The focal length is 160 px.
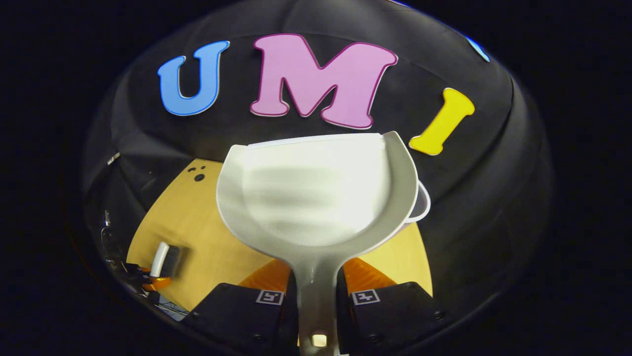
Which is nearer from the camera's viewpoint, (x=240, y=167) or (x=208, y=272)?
(x=240, y=167)

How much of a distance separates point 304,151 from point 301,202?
0.07m

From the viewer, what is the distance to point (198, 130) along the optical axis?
464 mm

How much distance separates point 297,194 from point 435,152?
0.54m

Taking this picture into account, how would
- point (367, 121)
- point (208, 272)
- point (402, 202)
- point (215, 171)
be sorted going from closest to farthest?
point (402, 202) → point (208, 272) → point (367, 121) → point (215, 171)

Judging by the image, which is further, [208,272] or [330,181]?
[208,272]

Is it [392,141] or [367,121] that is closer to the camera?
[392,141]

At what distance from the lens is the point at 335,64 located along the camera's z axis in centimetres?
29.0

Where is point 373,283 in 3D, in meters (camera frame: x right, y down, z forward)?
(0.036, 0.073, 0.076)

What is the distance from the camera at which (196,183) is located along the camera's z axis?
0.49 m

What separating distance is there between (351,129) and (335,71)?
212 millimetres

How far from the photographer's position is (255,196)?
0.17 meters

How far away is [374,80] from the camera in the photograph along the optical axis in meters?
0.32

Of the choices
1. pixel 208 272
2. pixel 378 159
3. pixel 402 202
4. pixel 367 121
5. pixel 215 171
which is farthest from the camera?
pixel 215 171

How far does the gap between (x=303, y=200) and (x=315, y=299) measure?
0.11 m

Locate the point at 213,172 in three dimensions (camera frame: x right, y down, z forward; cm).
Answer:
(-43.6, -4.4, 56.0)

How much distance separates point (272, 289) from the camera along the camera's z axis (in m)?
0.07

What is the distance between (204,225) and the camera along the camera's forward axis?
0.36 meters

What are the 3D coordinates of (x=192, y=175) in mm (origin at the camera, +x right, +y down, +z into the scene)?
(-531, -30, 519)

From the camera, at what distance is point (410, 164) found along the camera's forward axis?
136 millimetres

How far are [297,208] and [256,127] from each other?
43.8 centimetres

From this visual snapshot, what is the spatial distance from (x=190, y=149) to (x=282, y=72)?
1.871 ft

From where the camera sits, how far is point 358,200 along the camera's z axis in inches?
6.14
